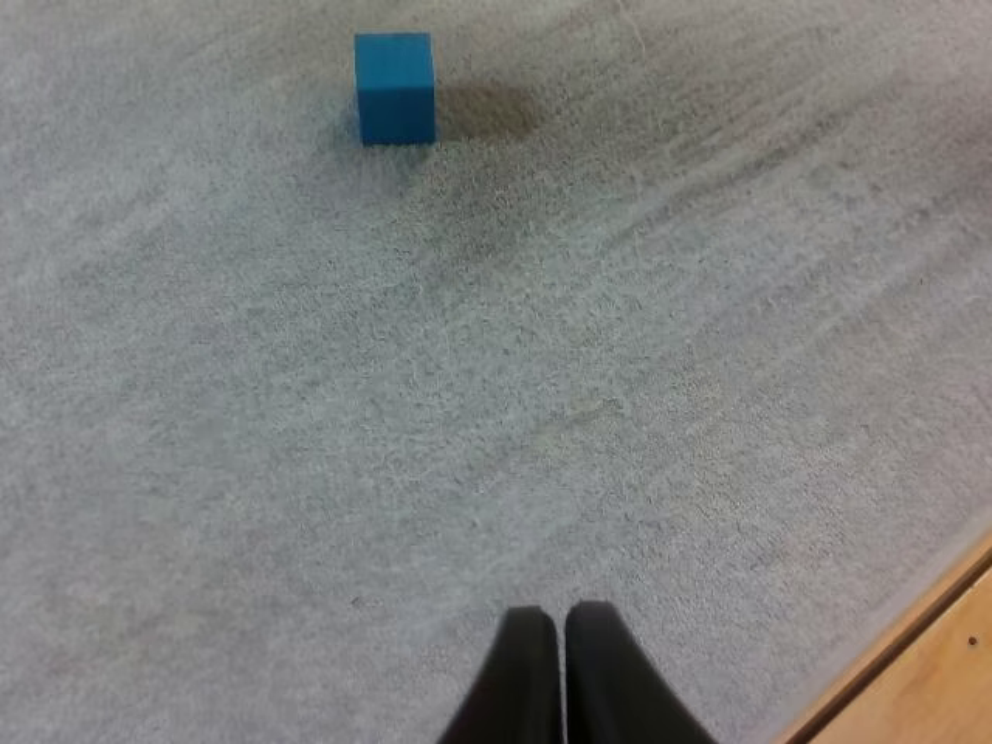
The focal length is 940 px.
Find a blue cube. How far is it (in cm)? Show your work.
Pixel: (394, 62)
Edge pixels: (393, 35), (397, 143)
Apparent span = √((397 − 393)² + (143 − 35)²) = 108 px
Real span ≈ 5.5 cm
Distance from the camera = focal length × real span ÷ apparent span = 940 × 5.5 ÷ 108 = 47.9 cm
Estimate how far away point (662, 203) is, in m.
0.506
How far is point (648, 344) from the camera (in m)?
0.460
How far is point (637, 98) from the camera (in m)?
0.544
